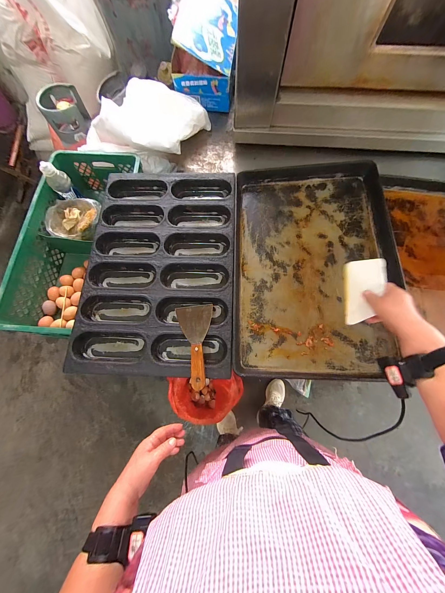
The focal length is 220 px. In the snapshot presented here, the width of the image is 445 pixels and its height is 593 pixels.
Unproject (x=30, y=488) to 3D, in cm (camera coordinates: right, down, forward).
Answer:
(-93.9, 94.3, 105.7)

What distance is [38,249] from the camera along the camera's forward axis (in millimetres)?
742

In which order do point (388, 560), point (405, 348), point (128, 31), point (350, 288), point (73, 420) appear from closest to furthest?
point (388, 560) → point (405, 348) → point (350, 288) → point (128, 31) → point (73, 420)

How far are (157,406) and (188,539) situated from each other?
1.071 meters

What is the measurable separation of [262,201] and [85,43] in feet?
4.232

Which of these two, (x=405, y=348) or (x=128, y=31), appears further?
(x=128, y=31)

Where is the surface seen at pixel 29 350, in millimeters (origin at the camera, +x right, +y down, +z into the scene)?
(-1158, 323, 1292)

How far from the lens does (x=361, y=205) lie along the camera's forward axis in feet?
2.076

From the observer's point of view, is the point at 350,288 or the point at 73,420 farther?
the point at 73,420

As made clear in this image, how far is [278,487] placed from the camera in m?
0.235

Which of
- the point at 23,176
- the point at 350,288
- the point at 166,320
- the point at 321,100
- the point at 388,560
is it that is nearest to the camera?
the point at 388,560

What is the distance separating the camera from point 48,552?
98.1cm

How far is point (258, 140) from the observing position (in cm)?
78.2

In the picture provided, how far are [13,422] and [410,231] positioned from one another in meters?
1.958

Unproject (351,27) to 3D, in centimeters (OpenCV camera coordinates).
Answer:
(30.6, -64.0, 51.4)

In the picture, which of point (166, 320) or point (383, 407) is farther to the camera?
point (383, 407)

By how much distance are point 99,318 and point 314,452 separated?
0.576 metres

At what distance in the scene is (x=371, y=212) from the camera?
61.4 cm

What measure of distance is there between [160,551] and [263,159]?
103.3cm

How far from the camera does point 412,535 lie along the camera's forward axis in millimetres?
176

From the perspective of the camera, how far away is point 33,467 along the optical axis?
3.584 ft

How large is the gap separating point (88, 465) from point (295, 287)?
1358mm

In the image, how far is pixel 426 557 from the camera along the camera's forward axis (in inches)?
6.27
